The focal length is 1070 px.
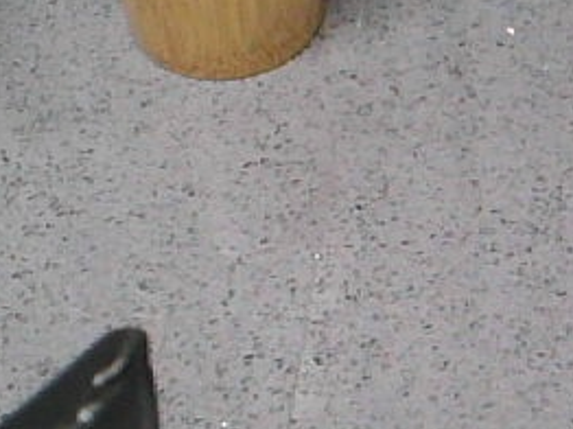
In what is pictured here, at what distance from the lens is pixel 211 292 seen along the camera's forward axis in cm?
36.9

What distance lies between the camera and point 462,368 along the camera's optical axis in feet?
1.131

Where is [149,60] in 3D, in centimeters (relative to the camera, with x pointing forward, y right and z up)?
(43.2, -5.3, 6.1)

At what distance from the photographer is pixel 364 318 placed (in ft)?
1.177

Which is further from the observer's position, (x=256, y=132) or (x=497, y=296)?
(x=256, y=132)

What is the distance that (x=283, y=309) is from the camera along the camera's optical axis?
1.191 feet

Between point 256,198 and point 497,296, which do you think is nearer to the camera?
point 497,296

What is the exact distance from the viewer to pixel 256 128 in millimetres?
408

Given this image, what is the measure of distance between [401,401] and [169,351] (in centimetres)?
7.6

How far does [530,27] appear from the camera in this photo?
0.429 meters

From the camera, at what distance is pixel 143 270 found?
1.235 ft

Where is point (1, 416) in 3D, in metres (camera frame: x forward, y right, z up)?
(0.351, -0.085, -0.060)

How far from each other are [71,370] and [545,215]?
292mm

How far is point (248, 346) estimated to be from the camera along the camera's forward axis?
0.356 m

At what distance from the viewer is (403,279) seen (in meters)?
0.366

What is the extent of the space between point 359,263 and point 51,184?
115 millimetres

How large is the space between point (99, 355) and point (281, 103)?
12.20 inches

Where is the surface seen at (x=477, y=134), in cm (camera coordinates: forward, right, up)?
(39.9, 7.1, 2.9)

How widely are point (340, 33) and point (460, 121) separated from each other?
0.216 ft

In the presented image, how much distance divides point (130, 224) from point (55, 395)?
0.288 metres
